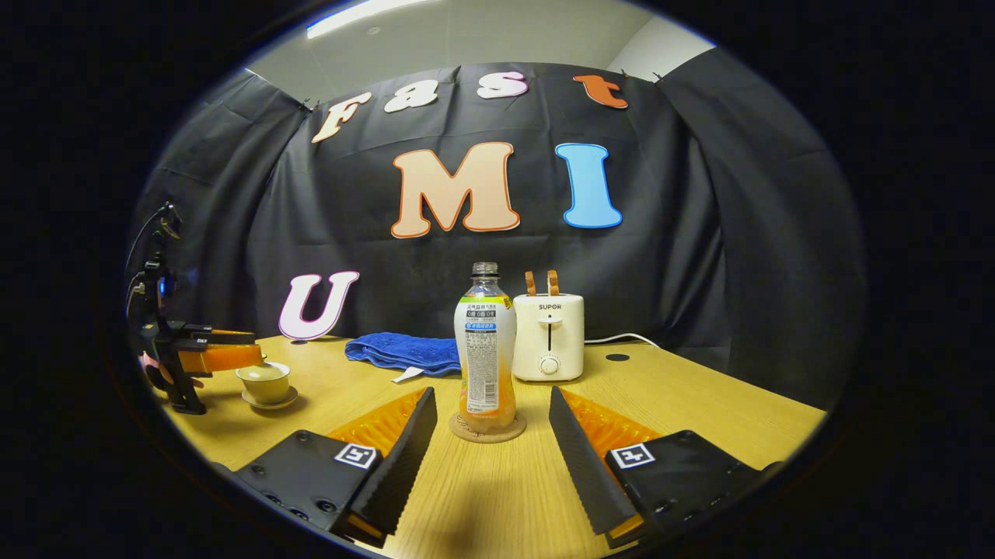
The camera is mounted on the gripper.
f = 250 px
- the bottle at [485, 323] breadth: 5.5 centimeters
